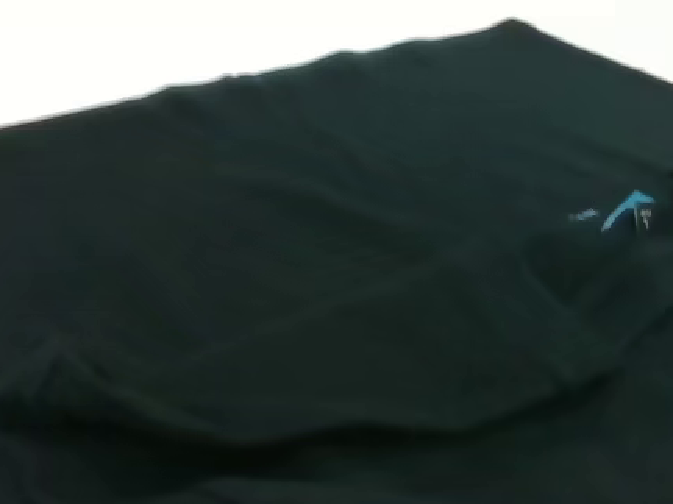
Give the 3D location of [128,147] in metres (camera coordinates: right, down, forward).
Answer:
(-0.100, -0.050, 0.459)

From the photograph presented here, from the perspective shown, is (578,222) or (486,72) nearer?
(578,222)

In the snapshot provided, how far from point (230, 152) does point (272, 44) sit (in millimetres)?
152

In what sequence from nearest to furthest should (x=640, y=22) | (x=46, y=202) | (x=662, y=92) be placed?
(x=46, y=202) < (x=662, y=92) < (x=640, y=22)

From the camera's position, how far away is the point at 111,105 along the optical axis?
489mm

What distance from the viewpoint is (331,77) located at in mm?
549

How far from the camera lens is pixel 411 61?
580 mm

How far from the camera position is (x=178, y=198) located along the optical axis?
430 millimetres

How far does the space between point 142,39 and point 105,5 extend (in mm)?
71

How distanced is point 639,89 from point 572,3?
17.4 cm

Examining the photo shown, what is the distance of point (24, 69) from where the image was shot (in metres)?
0.528

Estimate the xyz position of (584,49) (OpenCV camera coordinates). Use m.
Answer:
(0.160, -0.130, 0.632)

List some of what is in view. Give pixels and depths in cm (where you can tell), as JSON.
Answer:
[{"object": "label", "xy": [628, 211], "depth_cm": 45.1}, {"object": "shirt", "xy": [284, 317]}]

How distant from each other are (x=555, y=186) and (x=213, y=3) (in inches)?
11.91

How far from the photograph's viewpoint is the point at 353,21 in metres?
0.651

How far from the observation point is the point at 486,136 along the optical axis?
0.505 m

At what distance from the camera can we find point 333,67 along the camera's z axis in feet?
1.834
